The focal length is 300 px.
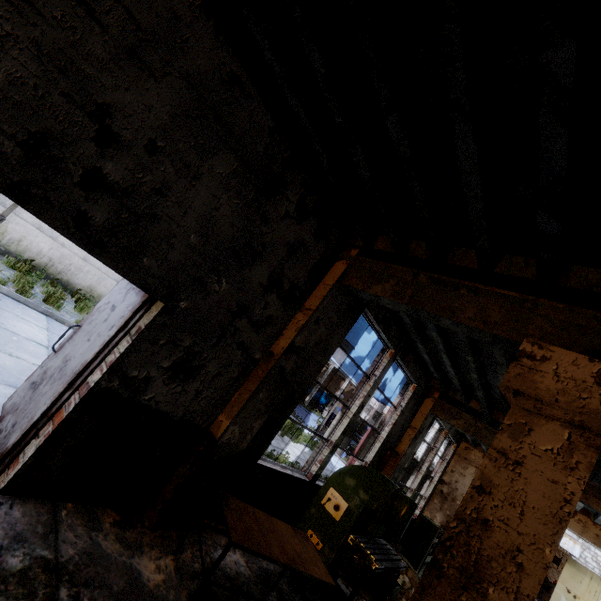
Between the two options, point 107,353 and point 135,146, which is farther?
point 107,353

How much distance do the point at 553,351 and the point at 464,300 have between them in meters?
0.92

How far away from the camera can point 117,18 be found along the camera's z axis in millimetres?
2328

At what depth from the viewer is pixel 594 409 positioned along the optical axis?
2.20 m

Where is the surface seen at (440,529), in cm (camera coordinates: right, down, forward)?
(427, 695, 913)

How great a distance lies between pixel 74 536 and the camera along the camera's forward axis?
9.39 feet

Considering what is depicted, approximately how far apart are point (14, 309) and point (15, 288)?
5.34 ft

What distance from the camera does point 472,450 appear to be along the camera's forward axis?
12.0 m

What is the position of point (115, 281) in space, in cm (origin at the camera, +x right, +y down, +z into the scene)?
(-718, -75, 1169)

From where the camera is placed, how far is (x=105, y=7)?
2.27 meters

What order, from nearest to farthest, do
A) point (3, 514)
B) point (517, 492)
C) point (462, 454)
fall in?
point (517, 492), point (3, 514), point (462, 454)

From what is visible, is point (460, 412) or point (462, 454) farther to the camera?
point (462, 454)

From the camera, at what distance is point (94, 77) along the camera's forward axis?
2.34 meters

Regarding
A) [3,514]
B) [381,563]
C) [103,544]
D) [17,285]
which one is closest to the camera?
[3,514]

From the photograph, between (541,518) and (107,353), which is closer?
(541,518)

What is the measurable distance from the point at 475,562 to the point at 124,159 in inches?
162

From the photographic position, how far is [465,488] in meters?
11.4

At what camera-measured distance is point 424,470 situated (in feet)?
34.1

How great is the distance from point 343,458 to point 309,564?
19056 millimetres

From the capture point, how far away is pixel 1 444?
3090 millimetres

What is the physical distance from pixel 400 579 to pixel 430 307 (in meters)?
6.46

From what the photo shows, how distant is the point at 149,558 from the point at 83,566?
74cm

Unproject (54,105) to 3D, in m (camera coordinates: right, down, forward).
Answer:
(-1.84, -1.46, 2.25)
